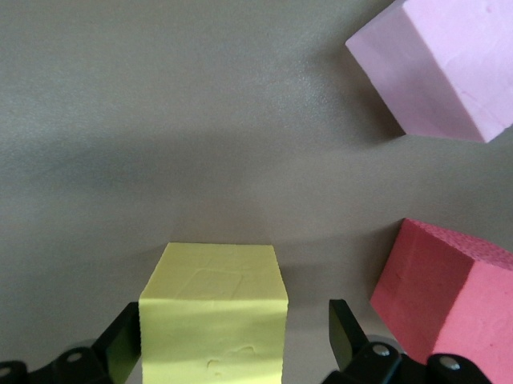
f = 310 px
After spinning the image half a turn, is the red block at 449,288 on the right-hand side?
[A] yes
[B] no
B
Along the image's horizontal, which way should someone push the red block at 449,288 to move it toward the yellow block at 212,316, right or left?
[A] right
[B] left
B
